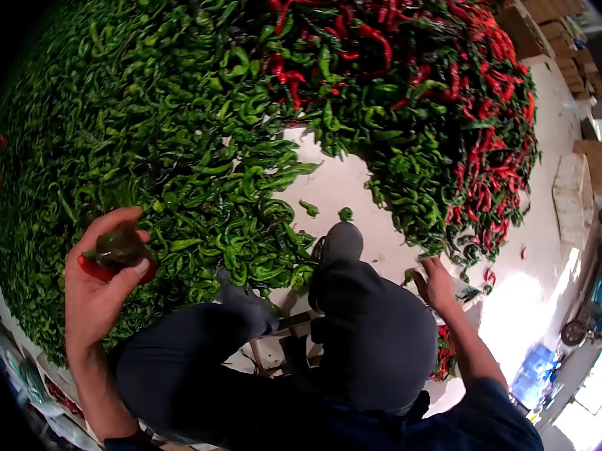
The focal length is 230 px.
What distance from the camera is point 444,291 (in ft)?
1.271

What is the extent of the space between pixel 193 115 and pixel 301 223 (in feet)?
1.424

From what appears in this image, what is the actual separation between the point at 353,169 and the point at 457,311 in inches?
18.15

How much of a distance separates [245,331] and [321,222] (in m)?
0.362

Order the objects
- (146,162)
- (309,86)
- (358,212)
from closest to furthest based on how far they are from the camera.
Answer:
(146,162)
(309,86)
(358,212)

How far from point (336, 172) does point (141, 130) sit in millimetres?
573

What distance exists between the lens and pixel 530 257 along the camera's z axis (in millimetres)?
825

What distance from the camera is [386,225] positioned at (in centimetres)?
68.1

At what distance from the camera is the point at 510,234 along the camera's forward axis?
29.01 inches

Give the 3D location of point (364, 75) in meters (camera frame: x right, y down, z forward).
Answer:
(0.142, -0.362, 0.453)

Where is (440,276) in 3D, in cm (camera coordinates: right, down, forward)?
(28.5, 10.6, 40.3)

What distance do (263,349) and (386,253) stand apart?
530 millimetres

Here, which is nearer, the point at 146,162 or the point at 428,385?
the point at 146,162

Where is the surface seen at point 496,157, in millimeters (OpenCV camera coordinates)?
(606, -219, 507)

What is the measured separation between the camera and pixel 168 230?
516 mm

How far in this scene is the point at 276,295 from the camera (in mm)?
669

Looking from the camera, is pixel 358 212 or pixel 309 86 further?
pixel 358 212

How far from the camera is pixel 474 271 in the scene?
0.742m

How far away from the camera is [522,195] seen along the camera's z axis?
702mm

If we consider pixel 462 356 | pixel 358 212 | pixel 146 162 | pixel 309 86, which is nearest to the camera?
pixel 462 356

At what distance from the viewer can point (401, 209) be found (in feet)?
2.039

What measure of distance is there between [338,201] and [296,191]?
122 mm
